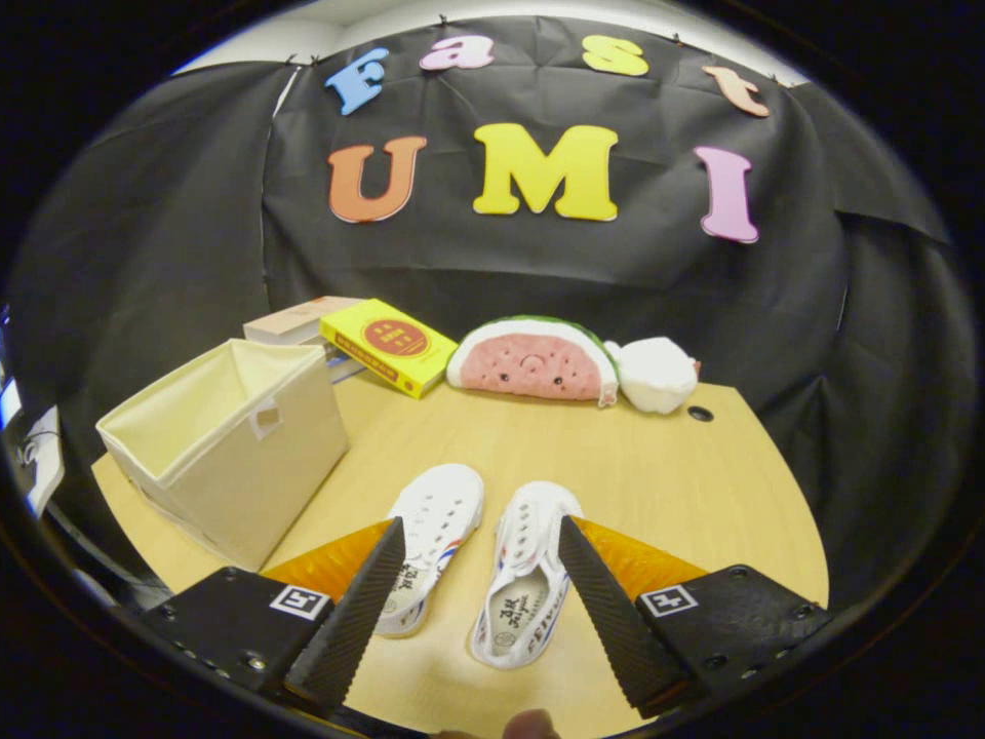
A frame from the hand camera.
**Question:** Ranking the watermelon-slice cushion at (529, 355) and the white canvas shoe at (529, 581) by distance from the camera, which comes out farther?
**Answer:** the watermelon-slice cushion

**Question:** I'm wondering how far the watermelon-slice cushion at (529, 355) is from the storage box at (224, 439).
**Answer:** 44.8 cm

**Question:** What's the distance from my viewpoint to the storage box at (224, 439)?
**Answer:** 18.5 cm

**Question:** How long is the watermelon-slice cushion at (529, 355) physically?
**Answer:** 26.4 cm

